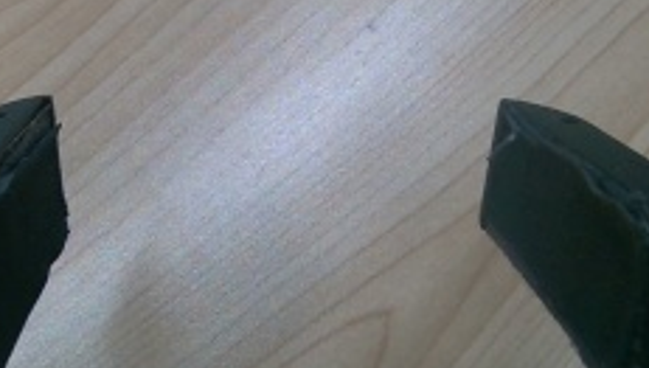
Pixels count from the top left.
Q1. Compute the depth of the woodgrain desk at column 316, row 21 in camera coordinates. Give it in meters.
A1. 0.160

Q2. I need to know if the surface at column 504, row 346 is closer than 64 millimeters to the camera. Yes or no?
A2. no

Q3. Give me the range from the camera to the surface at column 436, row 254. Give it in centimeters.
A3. 14.3

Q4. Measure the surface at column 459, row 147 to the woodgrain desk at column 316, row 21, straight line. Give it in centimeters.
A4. 4.9

